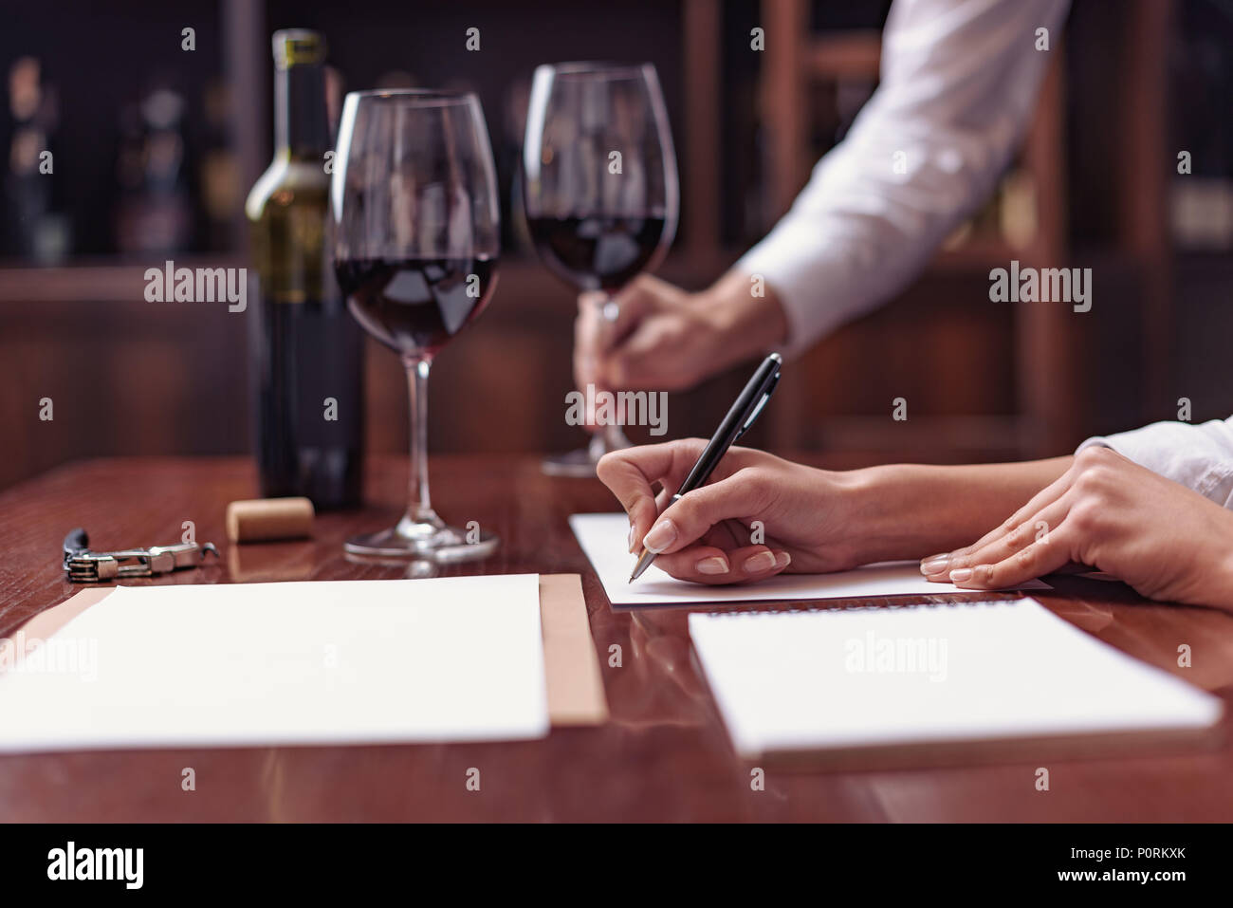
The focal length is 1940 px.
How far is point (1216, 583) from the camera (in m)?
0.804
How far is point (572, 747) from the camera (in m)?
0.664
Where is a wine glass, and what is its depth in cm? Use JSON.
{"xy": [415, 263], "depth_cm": 94.5}
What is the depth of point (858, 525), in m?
0.889
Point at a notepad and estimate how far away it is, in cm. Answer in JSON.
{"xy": [929, 681], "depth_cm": 69.2}
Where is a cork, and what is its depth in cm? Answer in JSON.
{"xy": [269, 520], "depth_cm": 100.1}
